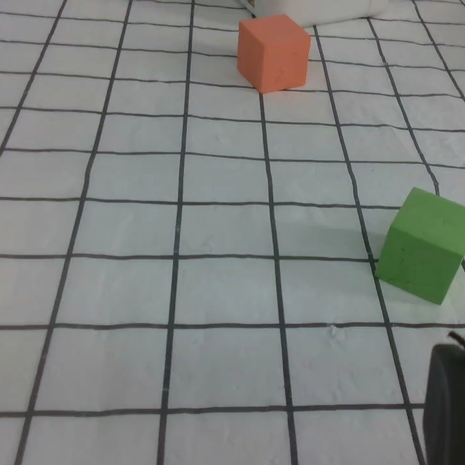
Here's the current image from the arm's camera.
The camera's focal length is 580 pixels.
<question>Any green cube in view? Write 1 for yes and 0 for no.</question>
<answer>1</answer>
